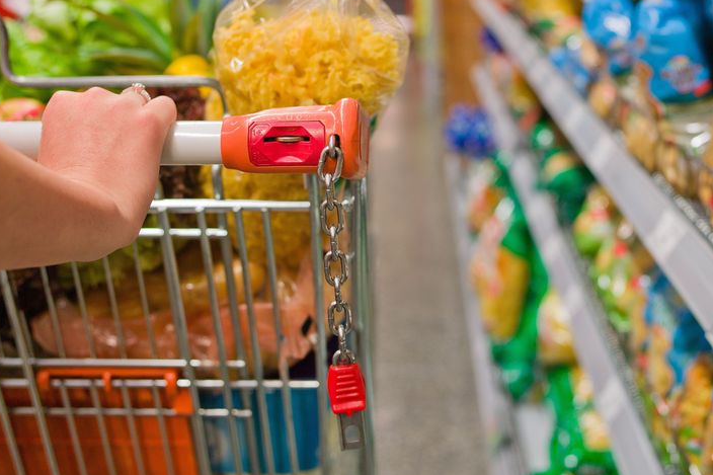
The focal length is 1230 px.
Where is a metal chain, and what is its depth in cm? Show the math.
Position in the image: (334, 251)
Endpoints: (330, 139), (342, 362)
Size in pixels = √((342 − 330)² + (362 − 139)²) = 223 px
Real size ≈ 14.6 cm
Distance from the camera = focal length × real size ÷ size in pixels = 1230 × 14.6 ÷ 223 = 80.5 cm
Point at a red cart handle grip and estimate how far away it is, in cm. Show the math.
Position in the image: (297, 139)
Endpoints: (223, 145), (368, 134)
Size in pixels = √((368 − 223)² + (145 − 134)²) = 145 px
Real size ≈ 9.3 cm
Distance from the camera = focal length × real size ÷ size in pixels = 1230 × 9.3 ÷ 145 = 78.9 cm
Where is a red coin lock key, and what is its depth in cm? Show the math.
Position in the image: (347, 401)
Endpoints: (342, 364), (352, 448)
Size in pixels = √((352 − 342)² + (448 − 364)²) = 85 px
Real size ≈ 5.7 cm
Distance from the camera = focal length × real size ÷ size in pixels = 1230 × 5.7 ÷ 85 = 82.5 cm
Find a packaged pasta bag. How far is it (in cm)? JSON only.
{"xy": [306, 40], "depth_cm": 91.2}
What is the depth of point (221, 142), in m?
0.798
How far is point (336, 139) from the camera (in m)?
0.781
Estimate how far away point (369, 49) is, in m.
0.919
